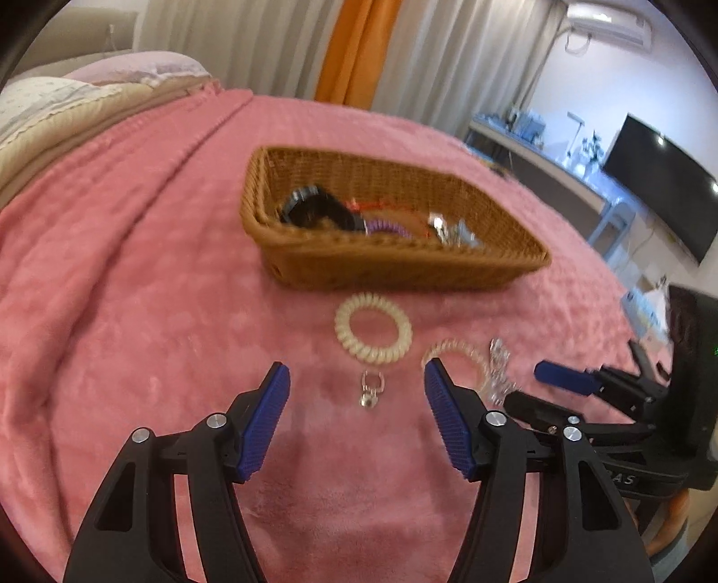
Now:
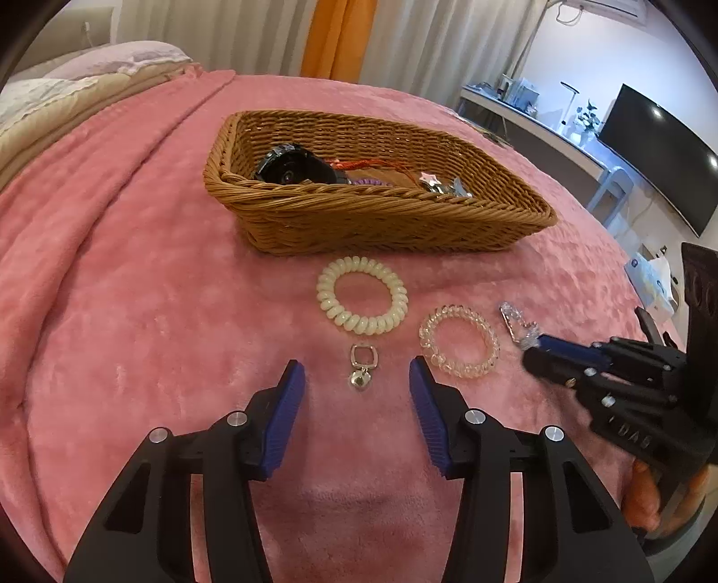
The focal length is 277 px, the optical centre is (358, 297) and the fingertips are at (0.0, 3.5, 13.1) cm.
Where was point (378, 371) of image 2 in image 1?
[384, 394]
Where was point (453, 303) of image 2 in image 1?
[452, 338]
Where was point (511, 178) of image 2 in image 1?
[512, 221]
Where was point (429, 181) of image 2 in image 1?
[436, 222]
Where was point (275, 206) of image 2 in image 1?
[304, 252]
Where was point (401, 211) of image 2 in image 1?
[411, 258]
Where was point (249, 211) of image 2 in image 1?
[280, 253]
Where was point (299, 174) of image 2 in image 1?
[320, 214]
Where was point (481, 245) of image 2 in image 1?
[480, 285]
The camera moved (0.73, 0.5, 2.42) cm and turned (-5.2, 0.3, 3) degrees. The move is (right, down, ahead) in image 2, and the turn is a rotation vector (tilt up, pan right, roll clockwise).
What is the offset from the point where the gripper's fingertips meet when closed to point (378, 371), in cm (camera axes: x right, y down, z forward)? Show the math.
Same point in image 1: (384, 394)
Lens distortion: small
Corrected for the turn = (384, 394) rotated by (5.2, -0.3, -3) degrees = (386, 365)
Parallax in x = 386 - 378 = 8 px, too small to triangulate
Depth ≈ 13.6 cm
Right of the camera = (x - centre x) * depth / focal length = (378 - 358) * 13.6 / 277 = 1.0 cm
Down from the camera = (y - centre y) * depth / focal length = (371 - 297) * 13.6 / 277 = 3.6 cm
From the fingertips = (right, down, depth) - fingertips = (1.0, 3.6, 13.6) - (0.0, 3.5, 13.1) = (1.0, 0.1, 0.5) cm
Is that point where the fingertips would close? yes
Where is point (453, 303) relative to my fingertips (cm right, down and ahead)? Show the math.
Same point in image 1: (452, 338)
Lens distortion: small
Corrected for the turn = (452, 338) rotated by (5.2, -0.3, -3) degrees = (451, 308)
Parallax in y = 308 - 303 = 5 px, too small to triangulate
Depth ≈ 18.0 cm
Right of the camera ≈ 6.5 cm
Down from the camera ≈ 0.4 cm
From the fingertips = (right, down, depth) - fingertips = (6.5, 0.4, 18.0) - (0.0, 3.5, 13.1) = (6.5, -3.1, 4.9) cm
Is that point where the fingertips would close? no
